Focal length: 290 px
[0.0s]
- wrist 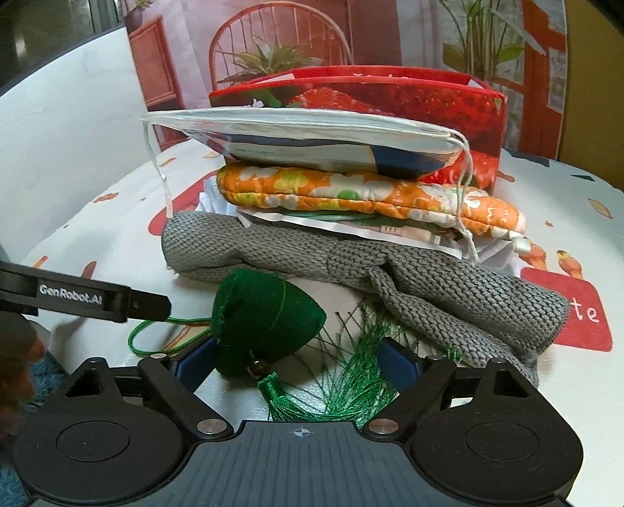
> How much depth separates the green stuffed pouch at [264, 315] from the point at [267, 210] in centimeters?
5.9
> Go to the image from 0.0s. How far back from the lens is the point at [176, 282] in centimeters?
24.6
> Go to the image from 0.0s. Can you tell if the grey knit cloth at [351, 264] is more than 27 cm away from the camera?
no
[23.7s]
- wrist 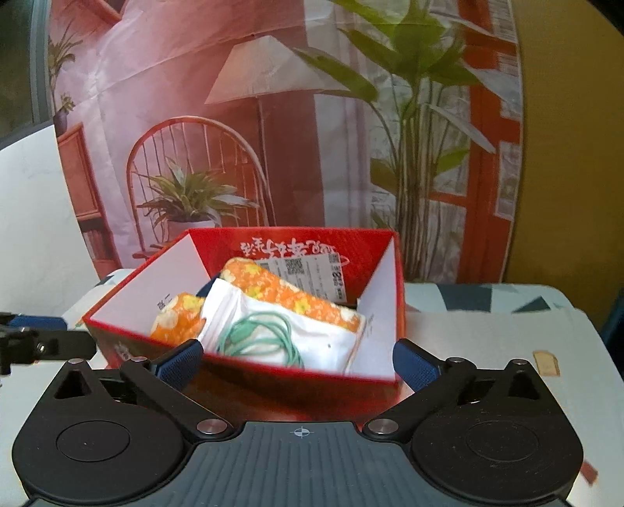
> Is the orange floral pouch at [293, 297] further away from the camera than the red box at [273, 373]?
yes
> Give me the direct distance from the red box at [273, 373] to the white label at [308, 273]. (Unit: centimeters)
23.1
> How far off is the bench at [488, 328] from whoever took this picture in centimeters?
34.7
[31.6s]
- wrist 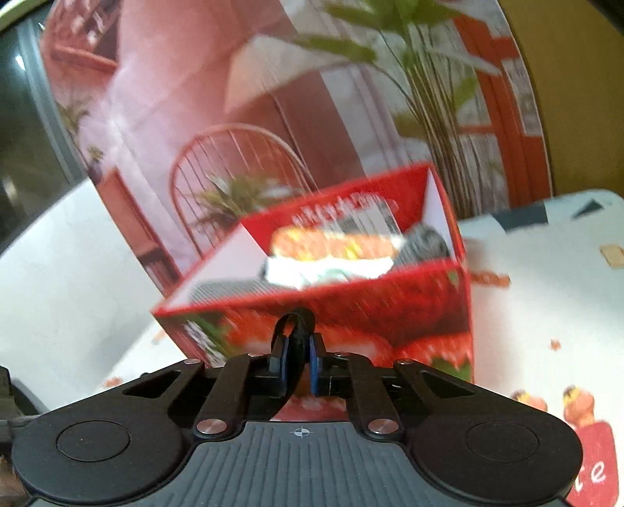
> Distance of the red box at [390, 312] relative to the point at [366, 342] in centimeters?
3.6
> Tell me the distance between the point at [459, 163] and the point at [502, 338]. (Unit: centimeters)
39.0
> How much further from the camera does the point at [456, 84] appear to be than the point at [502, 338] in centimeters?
16.4
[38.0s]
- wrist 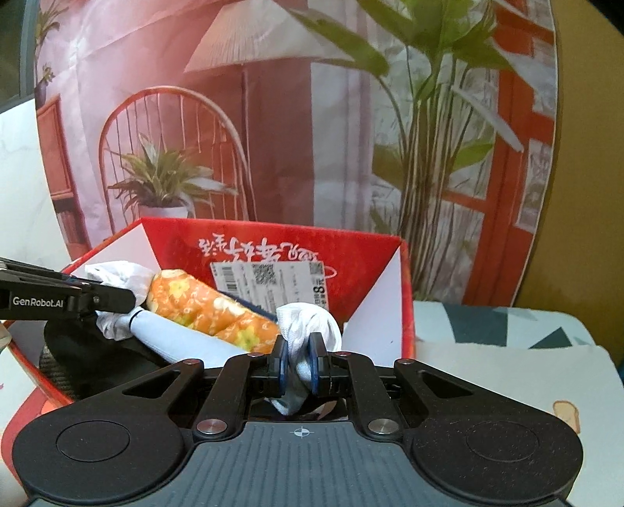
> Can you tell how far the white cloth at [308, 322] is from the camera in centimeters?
13.5
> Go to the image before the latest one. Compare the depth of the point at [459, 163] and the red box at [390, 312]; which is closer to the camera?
red box at [390, 312]
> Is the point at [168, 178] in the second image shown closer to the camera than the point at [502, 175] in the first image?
no
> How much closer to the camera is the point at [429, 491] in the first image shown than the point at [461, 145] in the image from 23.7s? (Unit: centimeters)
39.2
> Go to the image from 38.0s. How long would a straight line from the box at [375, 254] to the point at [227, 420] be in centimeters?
22.5
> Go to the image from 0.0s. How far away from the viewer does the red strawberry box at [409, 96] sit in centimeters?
20.3
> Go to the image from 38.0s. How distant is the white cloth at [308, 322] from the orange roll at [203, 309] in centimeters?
11.1
